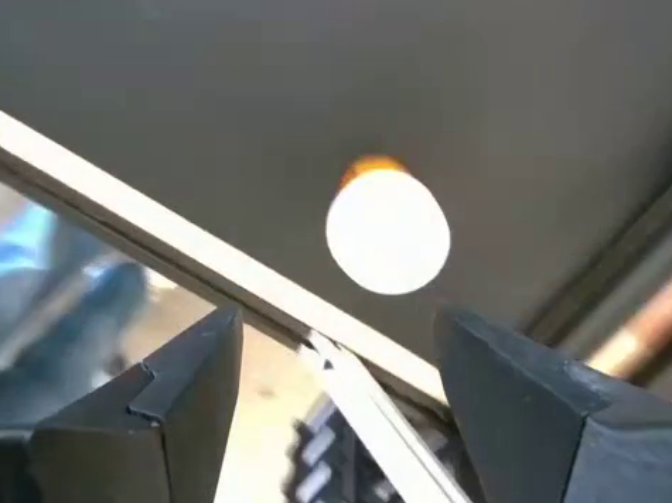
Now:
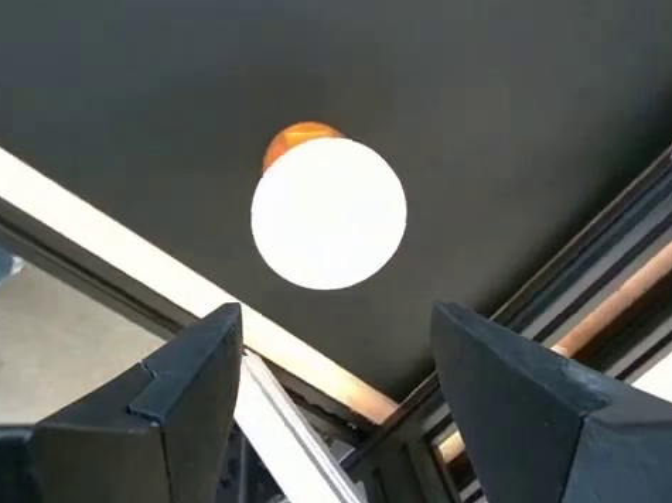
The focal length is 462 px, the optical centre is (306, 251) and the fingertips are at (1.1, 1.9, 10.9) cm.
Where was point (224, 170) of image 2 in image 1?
[310, 196]
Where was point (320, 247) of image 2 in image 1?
[384, 259]
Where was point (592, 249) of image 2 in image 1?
[647, 244]
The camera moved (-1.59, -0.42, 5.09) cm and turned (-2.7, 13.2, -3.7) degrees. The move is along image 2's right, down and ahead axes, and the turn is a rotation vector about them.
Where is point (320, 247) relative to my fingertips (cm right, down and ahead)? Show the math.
Match in image 1: (384, 259)
Lens distortion: small
With the camera's turn undone = (384, 259) rotated by (2.7, -13.2, 3.7) degrees = (277, 239)
Disparity in x = 277 - 320 = -43 px
Pixels from centre = 277 - 306 = -29 px
Depth = (focal length * move right - pixels from centre * move ahead) / disparity = (462 * (-1.59) - (-29) * 5.09) / (-43) = (-734.58 - (-147.61)) / (-43) = -586.97 / (-43) = 13.7 cm
Right of the camera = (x - centre x) * depth / focal length = (320 - 306) * 13.7 / 462 = 0.4 cm
Down from the camera = (y - centre y) * depth / focal length = (247 - 251) * 13.7 / 462 = -0.1 cm
From the fingertips = (right, down, depth) - fingertips = (0.4, -0.1, 13.7) - (1.1, 1.9, 10.9) = (-0.7, -2.0, 2.8) cm
Is that point where the fingertips would close? no
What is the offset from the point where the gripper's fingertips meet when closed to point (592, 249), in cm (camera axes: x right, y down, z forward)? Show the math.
Match in image 1: (647, 244)
Lens distortion: small
With the camera's turn undone = (647, 244) rotated by (2.7, -13.2, 3.7) degrees = (505, 240)
Disparity in x = 505 - 592 = -87 px
Pixels from centre = 505 - 306 = 199 px
Depth = (focal length * move right - pixels from centre * move ahead) / disparity = (462 * (-1.59) - 199 * 5.09) / (-87) = (-734.58 - 1012.91) / (-87) = -1747.49 / (-87) = 20.1 cm
Right of the camera = (x - centre x) * depth / focal length = (592 - 306) * 20.1 / 462 = 12.4 cm
Down from the camera = (y - centre y) * depth / focal length = (249 - 251) * 20.1 / 462 = -0.1 cm
From the fingertips = (right, down, depth) - fingertips = (12.4, -0.1, 20.1) - (1.1, 1.9, 10.9) = (11.3, -2.0, 9.2) cm
Is that point where the fingertips would close? no
